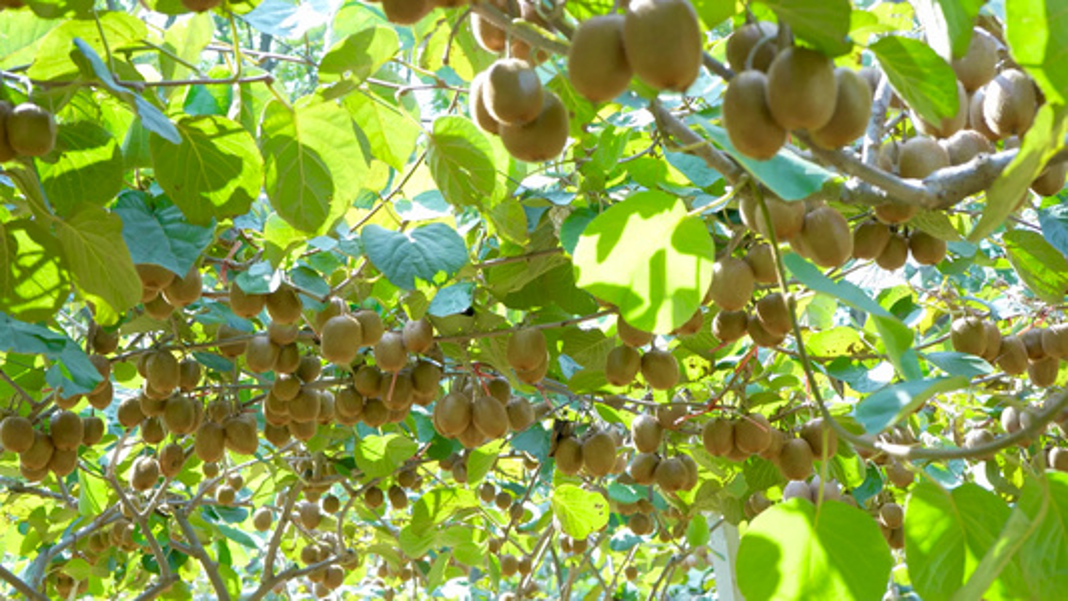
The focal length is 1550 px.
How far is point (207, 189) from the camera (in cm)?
166.7
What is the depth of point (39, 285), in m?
1.653
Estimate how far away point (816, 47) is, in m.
1.068
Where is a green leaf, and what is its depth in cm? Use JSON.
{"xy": [650, 263], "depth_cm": 139.7}
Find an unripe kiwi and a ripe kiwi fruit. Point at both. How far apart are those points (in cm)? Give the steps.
Unripe kiwi: at (752, 117), depth ≈ 108.1 cm
Ripe kiwi fruit: at (600, 59), depth ≈ 108.9 cm
Offset in the image plane ≈ 11.4 cm
Depth offset = 108.9 - 108.1 = 0.8 cm
Total distance = √(offset in the image plane² + depth offset²) = √(11.4² + 0.8²) = 11.4 cm
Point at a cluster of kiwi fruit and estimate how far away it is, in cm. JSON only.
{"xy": [788, 95], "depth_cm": 105.7}
